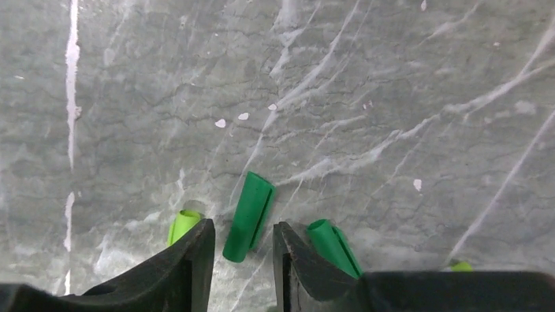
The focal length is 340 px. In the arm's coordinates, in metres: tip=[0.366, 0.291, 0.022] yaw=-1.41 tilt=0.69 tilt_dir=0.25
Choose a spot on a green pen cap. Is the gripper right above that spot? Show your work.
Green pen cap: pixel (247, 217)
Going straight down, the gripper lands at: (245, 224)
Gap right in the picture ~ 0.002 m
Gap up in the picture ~ 0.004 m
Picture right, in the arm's axes = (cos(yaw), sin(yaw)) = (cos(-1.41), sin(-1.41)) = (0.160, -0.987)
Picture up, in the arm's axes = (-sin(yaw), cos(yaw)) = (0.987, 0.160)
Move = gap right * picture right + gap up * picture up = 0.002 * (0.160, -0.987) + 0.004 * (0.987, 0.160) = (0.004, -0.001) m
Goal = tip + move = (0.366, 0.291) + (0.004, -0.001) = (0.370, 0.290) m
Length of the move = sqrt(0.004**2 + (-0.001)**2) = 0.004 m
Lined up (within 0.02 m)? 0.004 < 0.02, so yes
